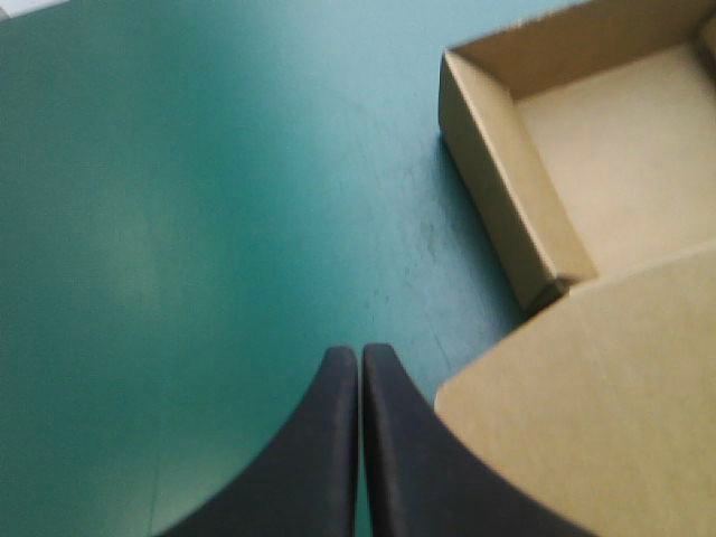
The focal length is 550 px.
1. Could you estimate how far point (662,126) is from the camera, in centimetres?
41.6cm.
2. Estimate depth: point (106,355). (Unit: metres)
0.434m.
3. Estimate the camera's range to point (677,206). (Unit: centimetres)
39.2cm.
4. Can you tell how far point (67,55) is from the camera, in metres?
0.572m.
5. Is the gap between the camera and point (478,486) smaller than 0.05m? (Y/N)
N.
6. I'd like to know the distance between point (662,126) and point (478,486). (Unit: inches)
16.7in.
